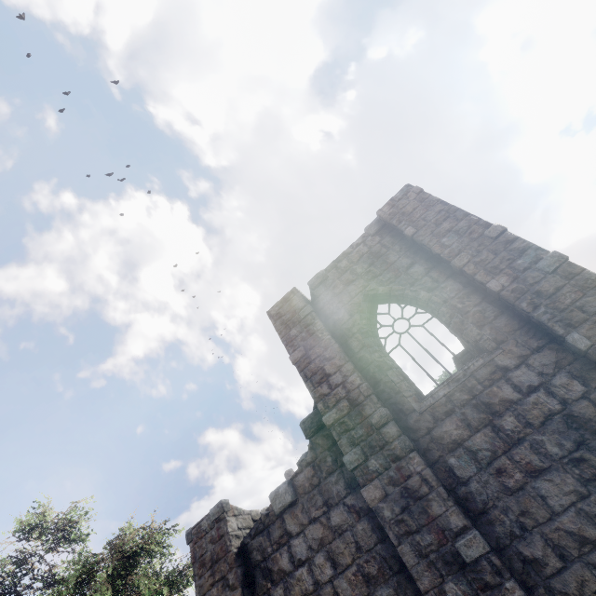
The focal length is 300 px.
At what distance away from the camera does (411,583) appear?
5.10 m

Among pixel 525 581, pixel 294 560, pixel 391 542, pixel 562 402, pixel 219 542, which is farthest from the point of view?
pixel 219 542

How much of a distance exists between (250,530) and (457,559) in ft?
14.8

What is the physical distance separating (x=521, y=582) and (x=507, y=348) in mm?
3665

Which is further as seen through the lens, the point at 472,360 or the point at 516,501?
the point at 472,360

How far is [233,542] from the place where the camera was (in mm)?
6922

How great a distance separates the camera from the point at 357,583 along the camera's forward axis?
5.49 metres

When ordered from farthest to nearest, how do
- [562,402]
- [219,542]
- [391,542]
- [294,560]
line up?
[219,542], [294,560], [391,542], [562,402]

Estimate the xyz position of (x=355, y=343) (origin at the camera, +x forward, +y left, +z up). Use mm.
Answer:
(7832, -1505, -1187)

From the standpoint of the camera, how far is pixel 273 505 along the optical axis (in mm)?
6934

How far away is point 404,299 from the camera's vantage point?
7914 mm

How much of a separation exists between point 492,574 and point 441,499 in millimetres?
1028

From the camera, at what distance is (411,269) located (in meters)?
7.97

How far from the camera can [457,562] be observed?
4.67m

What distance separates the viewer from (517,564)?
454 cm

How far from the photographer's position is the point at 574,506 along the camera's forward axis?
14.8 ft

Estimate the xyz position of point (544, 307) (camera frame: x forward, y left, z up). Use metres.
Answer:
(5.68, -4.69, -0.19)

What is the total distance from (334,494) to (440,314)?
4712 millimetres

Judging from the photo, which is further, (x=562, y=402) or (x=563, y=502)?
(x=562, y=402)

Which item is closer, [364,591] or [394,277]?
[364,591]

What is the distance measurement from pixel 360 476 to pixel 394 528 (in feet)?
3.17

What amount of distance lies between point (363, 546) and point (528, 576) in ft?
8.47

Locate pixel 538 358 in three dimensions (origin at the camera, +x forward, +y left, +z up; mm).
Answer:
(5617, -4538, -1132)
